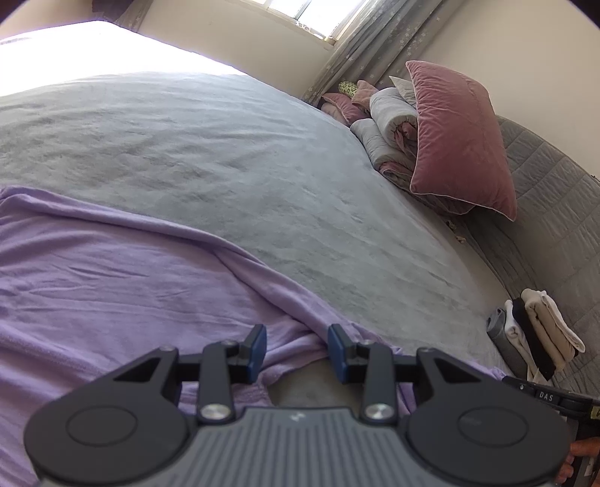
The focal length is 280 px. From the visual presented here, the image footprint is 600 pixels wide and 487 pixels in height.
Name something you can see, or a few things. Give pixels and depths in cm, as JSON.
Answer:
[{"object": "purple shirt", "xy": [124, 285], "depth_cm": 16.5}]

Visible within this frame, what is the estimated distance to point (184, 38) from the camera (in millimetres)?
1564

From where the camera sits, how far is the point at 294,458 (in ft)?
0.150

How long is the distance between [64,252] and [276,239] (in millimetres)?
212

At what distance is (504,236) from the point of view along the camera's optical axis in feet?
2.894

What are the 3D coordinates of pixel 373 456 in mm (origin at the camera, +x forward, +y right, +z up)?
(45, 15, -39)

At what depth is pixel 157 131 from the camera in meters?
0.321

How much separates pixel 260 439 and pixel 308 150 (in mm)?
652

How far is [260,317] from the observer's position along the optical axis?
21.7cm

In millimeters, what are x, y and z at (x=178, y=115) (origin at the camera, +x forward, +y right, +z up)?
(392, -201, 250)

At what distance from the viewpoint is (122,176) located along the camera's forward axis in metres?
0.231

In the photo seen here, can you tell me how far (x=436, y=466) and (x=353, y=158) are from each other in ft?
2.946

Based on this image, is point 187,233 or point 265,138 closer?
point 187,233

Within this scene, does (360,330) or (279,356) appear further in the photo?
(360,330)

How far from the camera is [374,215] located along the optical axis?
21.50 inches

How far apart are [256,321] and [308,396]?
70 mm

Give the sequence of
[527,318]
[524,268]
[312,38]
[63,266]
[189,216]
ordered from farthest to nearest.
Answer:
[312,38] > [524,268] > [527,318] > [189,216] > [63,266]

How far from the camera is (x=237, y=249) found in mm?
235
